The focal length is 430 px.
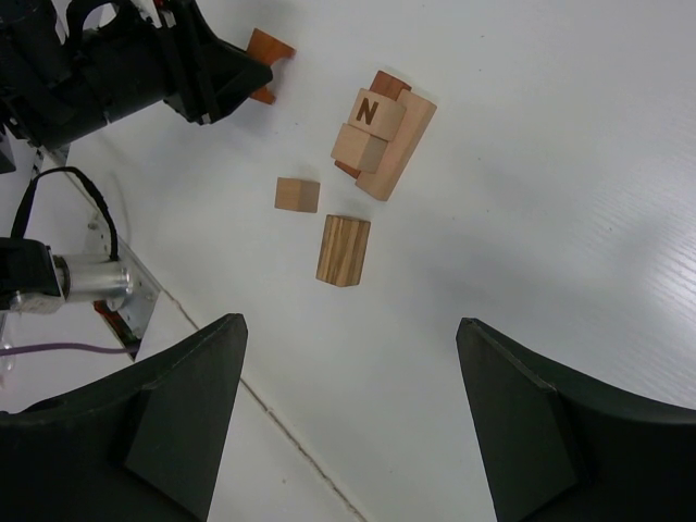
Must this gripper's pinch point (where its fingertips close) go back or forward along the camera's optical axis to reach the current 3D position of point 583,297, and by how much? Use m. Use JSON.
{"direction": "forward", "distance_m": 0.145}

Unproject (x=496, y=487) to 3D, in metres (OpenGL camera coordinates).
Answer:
(0.036, -0.057, -0.109)

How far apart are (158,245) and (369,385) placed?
35.6cm

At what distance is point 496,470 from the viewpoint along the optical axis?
109 millimetres

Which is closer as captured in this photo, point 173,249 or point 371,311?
point 371,311

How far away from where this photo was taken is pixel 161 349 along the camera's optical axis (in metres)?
0.569

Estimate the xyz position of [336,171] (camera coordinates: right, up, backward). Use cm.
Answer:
(-1.8, 9.0, -40.5)

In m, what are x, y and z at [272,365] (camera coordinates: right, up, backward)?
(-0.090, -0.108, -0.463)

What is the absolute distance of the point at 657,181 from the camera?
26.8 cm

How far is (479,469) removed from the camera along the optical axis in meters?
0.340

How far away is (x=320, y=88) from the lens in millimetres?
411

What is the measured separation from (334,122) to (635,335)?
0.986 ft

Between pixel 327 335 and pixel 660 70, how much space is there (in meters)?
0.328

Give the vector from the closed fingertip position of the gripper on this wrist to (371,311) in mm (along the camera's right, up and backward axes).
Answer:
(17, -20, -242)

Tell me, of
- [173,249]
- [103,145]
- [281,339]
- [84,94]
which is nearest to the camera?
[84,94]

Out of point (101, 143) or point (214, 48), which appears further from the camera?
point (101, 143)

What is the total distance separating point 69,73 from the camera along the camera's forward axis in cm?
27.7

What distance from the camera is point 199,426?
106 millimetres

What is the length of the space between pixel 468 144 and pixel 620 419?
0.989 ft

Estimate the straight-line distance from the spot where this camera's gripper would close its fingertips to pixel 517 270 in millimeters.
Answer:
210

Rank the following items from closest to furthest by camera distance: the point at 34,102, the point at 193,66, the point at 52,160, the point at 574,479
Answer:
the point at 574,479, the point at 34,102, the point at 193,66, the point at 52,160

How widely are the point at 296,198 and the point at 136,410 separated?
0.333 m

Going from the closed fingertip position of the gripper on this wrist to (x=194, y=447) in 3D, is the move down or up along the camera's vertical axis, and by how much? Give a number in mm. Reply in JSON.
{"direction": "down", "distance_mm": 23}

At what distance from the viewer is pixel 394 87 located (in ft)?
1.159

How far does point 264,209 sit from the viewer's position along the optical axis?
45.9 centimetres

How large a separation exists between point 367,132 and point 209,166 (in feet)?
0.826

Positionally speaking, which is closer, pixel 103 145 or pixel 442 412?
pixel 442 412
